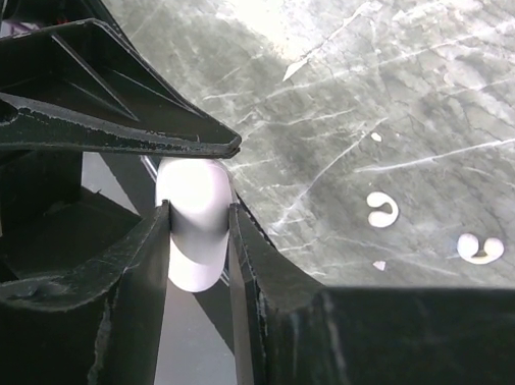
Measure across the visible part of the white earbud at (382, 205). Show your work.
Real size ≈ 2.7 cm
Edges: (381, 193), (384, 227)
Size in the image = √((384 - 381)² + (227 - 193)²) = 34 px
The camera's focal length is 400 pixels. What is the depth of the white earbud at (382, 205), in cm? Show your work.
Distance = focal length · real size / size in the image = 400 · 2.7 / 34 = 31.8 cm
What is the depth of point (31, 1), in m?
0.408
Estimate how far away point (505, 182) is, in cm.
27.5
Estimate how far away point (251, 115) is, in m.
0.364
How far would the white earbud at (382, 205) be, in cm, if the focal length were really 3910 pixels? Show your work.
Distance = focal length · real size / size in the image = 3910 · 2.7 / 34 = 310.5 cm
